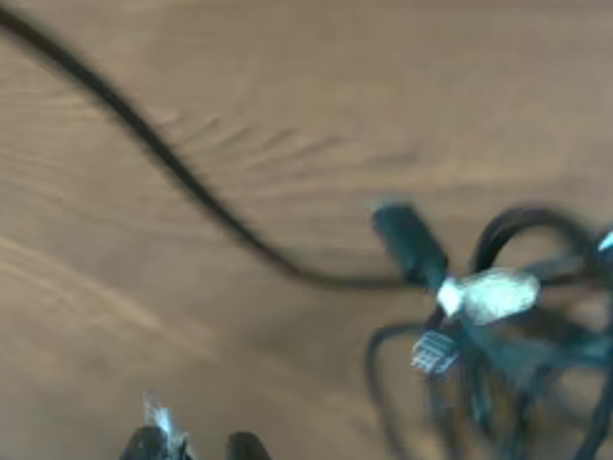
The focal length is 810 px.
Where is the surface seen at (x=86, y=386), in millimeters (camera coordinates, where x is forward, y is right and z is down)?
(464, -128, 90)

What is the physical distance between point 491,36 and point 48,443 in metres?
0.33

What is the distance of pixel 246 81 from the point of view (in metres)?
0.50

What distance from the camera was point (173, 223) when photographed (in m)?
0.48

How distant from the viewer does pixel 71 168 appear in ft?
1.87

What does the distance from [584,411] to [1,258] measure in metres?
0.41

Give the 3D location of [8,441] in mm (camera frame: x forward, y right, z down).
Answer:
(483, -181, 128)

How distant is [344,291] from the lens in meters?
0.39

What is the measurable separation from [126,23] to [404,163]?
0.31 metres

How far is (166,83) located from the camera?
54.8cm

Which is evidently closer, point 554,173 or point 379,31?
point 554,173

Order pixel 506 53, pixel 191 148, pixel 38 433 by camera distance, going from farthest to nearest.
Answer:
1. pixel 191 148
2. pixel 38 433
3. pixel 506 53

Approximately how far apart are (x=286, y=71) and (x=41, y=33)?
316mm

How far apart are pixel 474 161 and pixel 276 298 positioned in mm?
118

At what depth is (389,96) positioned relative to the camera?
42.9 centimetres

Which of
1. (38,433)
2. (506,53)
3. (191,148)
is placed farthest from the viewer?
(191,148)

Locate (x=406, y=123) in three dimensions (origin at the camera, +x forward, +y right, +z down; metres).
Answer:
(0.415, 0.049, -0.054)

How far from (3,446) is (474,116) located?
1.099ft

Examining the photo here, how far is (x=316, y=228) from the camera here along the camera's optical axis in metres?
0.42

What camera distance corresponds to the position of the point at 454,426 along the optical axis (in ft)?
1.10

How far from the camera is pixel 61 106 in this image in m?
0.62

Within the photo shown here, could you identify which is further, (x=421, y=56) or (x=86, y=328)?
(x=86, y=328)

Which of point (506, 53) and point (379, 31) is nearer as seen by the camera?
point (506, 53)
